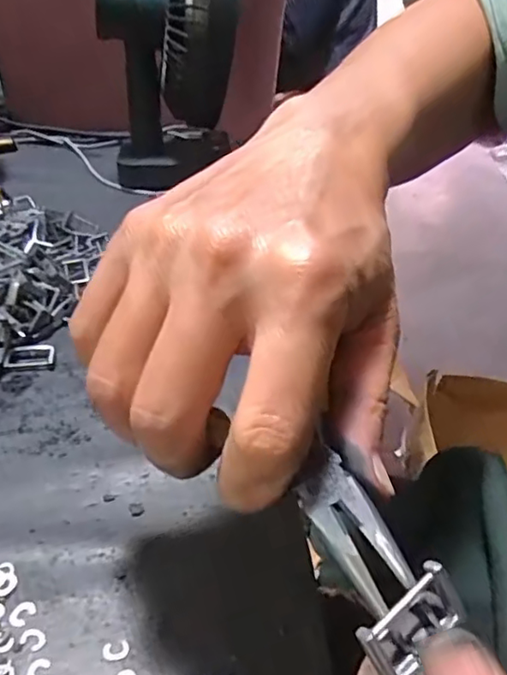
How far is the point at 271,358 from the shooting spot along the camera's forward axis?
0.149 m

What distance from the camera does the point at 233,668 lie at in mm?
191

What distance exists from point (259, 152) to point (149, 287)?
64 mm

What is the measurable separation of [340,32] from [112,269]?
143.9cm

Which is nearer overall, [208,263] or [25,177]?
[208,263]

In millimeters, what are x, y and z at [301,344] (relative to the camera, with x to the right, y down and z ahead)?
(12, 2, 150)

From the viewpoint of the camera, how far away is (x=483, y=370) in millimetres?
2248

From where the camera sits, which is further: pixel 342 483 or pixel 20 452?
pixel 20 452

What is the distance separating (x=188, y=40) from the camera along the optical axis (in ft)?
1.533

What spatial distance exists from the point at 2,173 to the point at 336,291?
0.516 m

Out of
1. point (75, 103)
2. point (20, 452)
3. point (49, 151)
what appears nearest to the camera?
point (20, 452)

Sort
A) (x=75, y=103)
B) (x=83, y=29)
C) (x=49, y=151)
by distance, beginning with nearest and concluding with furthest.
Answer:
(x=49, y=151)
(x=83, y=29)
(x=75, y=103)

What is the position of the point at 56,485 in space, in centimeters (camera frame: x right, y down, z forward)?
(-8.4, 6.4, 25.7)

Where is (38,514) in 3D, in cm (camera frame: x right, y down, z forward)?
(-8.7, 7.2, 24.1)

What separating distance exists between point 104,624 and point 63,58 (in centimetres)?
80.8

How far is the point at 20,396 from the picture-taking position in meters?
0.304

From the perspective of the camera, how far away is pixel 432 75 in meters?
0.280

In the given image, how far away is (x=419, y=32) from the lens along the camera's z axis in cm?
30.5

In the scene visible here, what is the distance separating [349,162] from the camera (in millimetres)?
201

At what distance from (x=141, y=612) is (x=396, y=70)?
25.3cm

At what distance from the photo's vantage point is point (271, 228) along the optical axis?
0.161m

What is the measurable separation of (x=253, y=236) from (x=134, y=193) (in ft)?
1.357

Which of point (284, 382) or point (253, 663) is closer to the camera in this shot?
point (284, 382)
